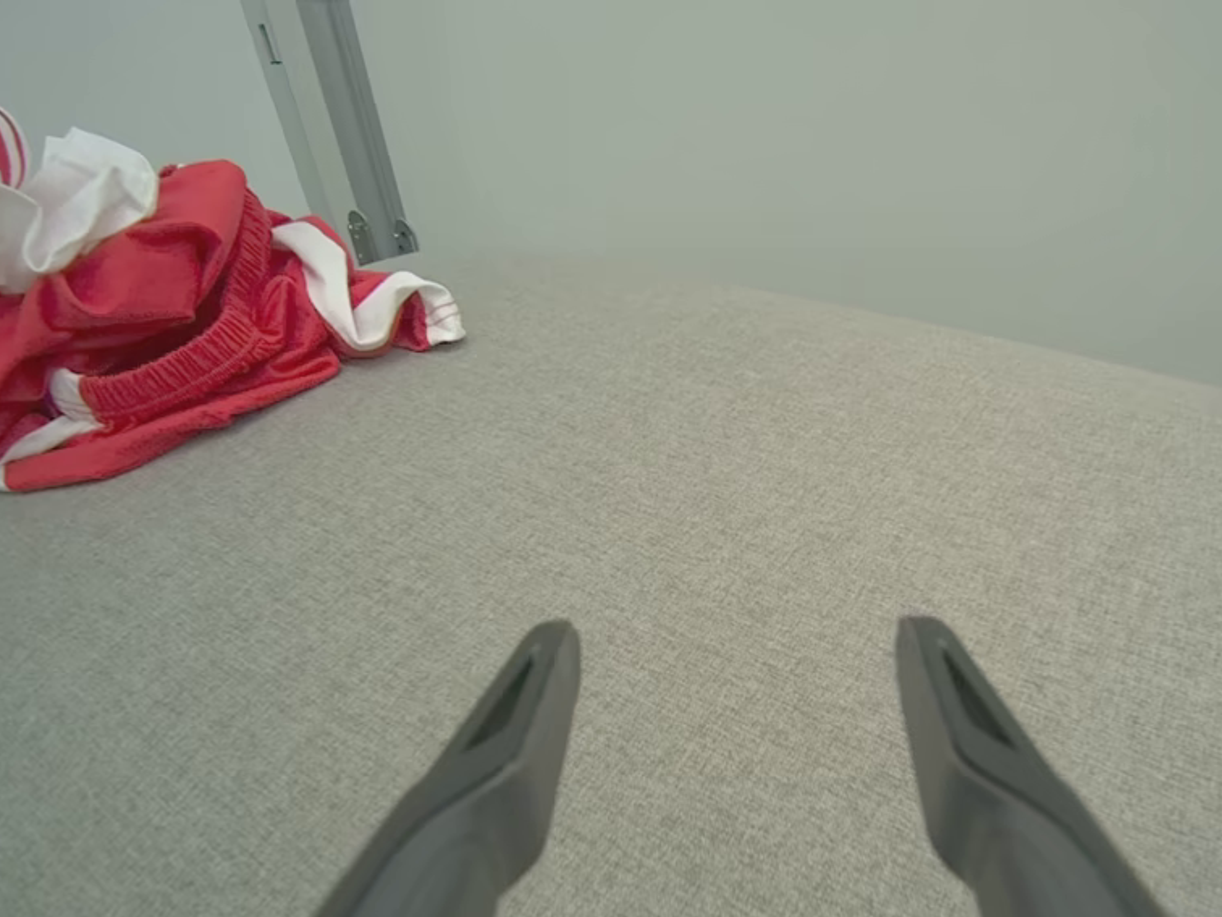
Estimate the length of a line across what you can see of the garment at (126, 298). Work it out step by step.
Actual size: about 13.3 cm
Endpoints: (83, 479), (158, 171)
Size in the image = sqrt((158 - 83)^2 + (479 - 171)^2) = 317 px
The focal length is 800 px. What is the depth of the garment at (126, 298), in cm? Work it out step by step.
Distance from the camera = focal length * actual size / size in the image = 800 * 13.3 / 317 = 33.6 cm
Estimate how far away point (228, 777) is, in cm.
22.2
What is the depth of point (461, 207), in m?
0.942
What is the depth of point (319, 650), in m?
0.251
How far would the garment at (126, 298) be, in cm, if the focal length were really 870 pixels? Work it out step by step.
Distance from the camera = focal length * actual size / size in the image = 870 * 13.3 / 317 = 36.5 cm
